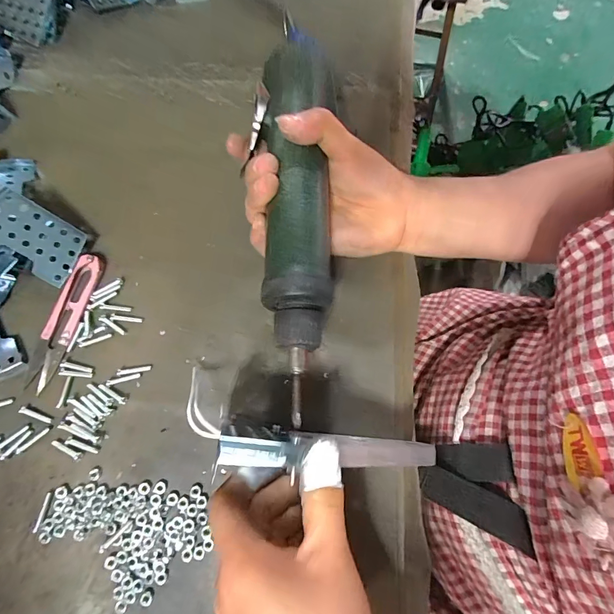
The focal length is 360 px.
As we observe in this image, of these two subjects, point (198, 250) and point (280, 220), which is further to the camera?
point (198, 250)

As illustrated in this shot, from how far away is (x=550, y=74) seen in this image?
4.470 feet

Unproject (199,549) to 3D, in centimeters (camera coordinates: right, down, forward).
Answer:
(-6.7, 15.1, 22.3)

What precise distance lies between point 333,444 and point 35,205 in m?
0.27

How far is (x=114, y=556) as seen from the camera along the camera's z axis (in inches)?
8.72

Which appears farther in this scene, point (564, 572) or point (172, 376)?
point (172, 376)

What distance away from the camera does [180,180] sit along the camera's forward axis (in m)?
0.31

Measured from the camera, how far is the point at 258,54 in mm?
345

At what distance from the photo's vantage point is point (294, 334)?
7.90 inches

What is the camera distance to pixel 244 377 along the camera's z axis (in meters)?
0.26

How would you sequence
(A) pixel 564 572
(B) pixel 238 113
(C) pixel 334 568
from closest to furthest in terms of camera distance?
(C) pixel 334 568 → (A) pixel 564 572 → (B) pixel 238 113

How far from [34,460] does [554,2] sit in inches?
82.65

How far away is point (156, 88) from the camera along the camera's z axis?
1.104 ft

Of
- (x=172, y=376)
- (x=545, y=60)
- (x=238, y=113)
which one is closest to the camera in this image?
(x=172, y=376)

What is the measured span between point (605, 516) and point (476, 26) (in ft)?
5.88

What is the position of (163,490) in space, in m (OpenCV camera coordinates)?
(-0.093, 0.119, 0.232)

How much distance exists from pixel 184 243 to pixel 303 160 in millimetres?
123

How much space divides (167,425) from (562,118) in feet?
3.11

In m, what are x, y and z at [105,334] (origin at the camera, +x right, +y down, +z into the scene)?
(-0.147, 0.020, 0.263)

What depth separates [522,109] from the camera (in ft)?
2.91

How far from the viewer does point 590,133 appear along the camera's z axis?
2.709 ft

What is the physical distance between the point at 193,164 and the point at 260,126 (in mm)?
108

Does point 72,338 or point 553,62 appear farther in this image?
point 553,62
